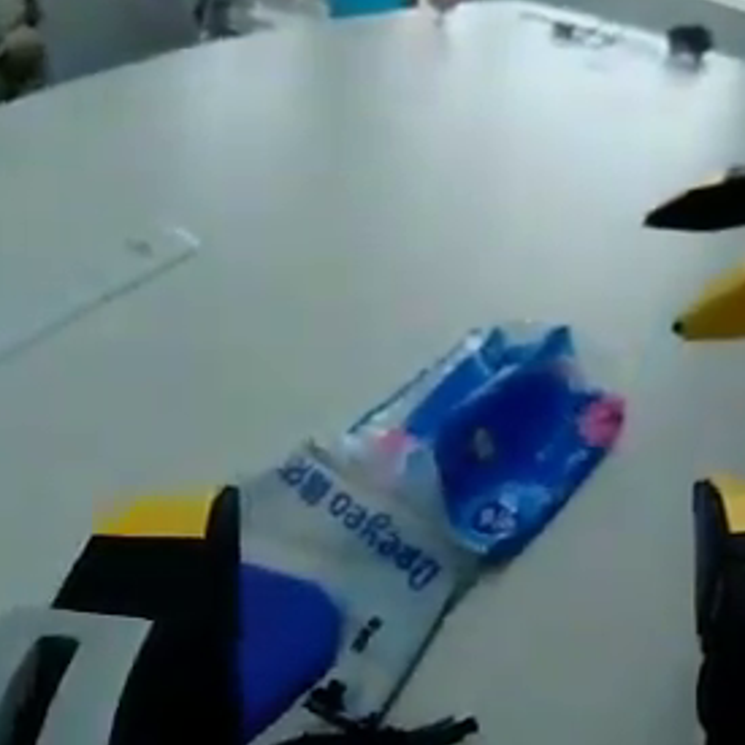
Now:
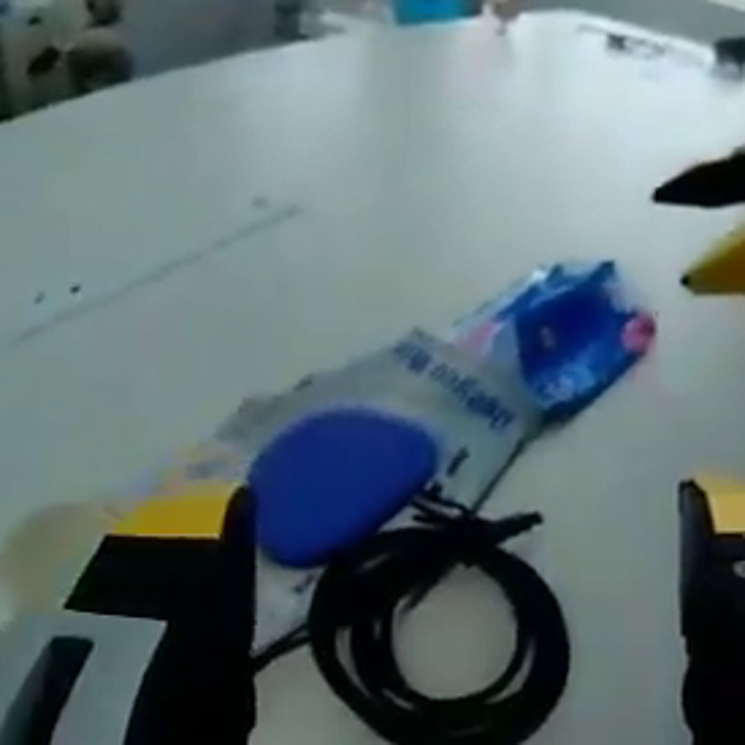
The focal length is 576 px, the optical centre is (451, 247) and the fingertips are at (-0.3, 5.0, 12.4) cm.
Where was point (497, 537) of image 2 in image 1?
out of view
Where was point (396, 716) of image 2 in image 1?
out of view
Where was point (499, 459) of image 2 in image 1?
[420, 630]
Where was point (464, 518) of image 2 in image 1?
[373, 726]
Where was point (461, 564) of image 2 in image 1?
out of view
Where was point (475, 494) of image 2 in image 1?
[387, 688]
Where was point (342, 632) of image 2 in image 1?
out of view
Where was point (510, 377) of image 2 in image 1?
[433, 512]
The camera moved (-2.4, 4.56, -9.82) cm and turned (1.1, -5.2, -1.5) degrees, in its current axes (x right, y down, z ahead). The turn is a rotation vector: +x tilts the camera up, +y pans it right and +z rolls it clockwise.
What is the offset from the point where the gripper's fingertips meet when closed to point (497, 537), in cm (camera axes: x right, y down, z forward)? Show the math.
In image 1: out of view, so can't triangulate
Depth: about 24.0 cm
Right of the camera: about 2.1 cm
Down from the camera: about 13.3 cm
From the fingertips = (right, down, depth) - fingertips = (2.1, 13.3, 24.0) - (-0.3, 5.0, 12.4) = (2.4, 8.3, 11.6) cm
Between the fingers? no
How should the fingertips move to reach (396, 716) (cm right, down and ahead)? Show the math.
In image 1: out of view, so can't triangulate
Depth: about 17.0 cm
Right of the camera: about -2.2 cm
Down from the camera: about 18.4 cm
From the fingertips = (right, down, depth) - fingertips = (-2.2, 18.4, 17.0) - (-0.3, 5.0, 12.4) = (-1.9, 13.4, 4.6) cm
Between the fingers? no
